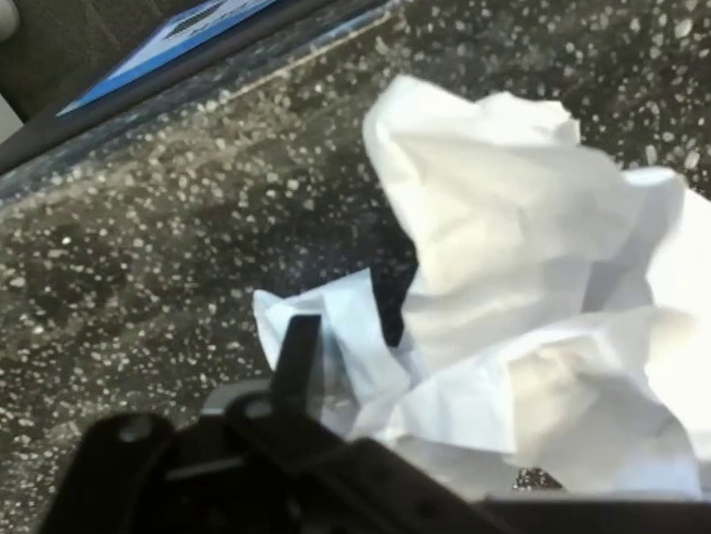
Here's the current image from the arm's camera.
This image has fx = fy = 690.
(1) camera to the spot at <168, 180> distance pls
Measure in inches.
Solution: Approximately 6.6 inches.
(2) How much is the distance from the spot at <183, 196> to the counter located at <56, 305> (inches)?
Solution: Approximately 2.0 inches.
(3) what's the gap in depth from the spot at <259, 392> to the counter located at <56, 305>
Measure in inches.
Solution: Approximately 2.8 inches.
